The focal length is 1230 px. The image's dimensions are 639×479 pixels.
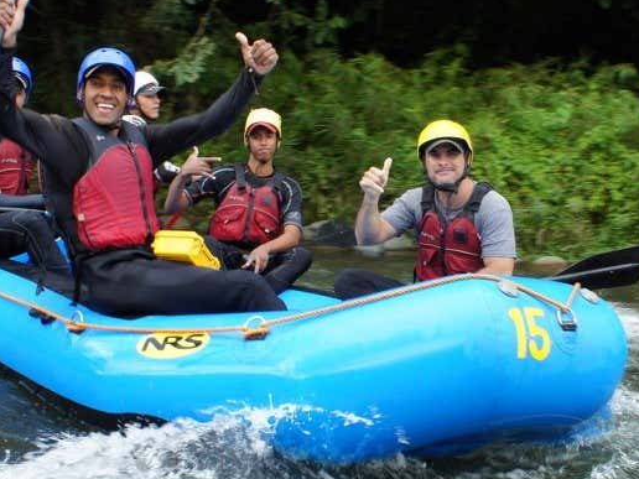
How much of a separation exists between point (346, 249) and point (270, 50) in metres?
4.09

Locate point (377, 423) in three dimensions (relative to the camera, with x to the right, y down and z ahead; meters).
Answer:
(0.18, 0.56, 3.74)

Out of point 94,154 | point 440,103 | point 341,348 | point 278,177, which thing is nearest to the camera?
point 341,348

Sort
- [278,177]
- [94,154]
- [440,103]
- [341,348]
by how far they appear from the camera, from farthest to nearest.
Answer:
[440,103], [278,177], [94,154], [341,348]

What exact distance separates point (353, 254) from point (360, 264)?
0.36 m

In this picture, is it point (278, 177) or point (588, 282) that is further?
point (278, 177)

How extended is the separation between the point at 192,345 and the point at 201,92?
6.44 meters

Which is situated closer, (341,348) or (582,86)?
(341,348)

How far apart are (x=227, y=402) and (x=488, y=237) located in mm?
1271

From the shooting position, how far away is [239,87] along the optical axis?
4.75 meters

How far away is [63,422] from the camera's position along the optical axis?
15.0ft

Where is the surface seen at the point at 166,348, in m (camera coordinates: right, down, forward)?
(-0.51, 0.36, 4.15)

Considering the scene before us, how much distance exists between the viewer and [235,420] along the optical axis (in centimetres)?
392

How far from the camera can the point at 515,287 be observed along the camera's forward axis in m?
3.83

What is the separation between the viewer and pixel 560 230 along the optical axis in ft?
27.7

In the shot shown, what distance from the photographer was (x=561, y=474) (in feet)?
13.3

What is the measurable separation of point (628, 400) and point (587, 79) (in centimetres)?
573

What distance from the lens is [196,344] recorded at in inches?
161

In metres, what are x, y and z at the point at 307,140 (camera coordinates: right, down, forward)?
(-0.09, -0.79, 9.83)

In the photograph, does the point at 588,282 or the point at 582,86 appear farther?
the point at 582,86

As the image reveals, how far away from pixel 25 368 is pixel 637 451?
234 cm

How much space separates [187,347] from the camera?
4.11m

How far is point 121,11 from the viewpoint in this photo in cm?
1002
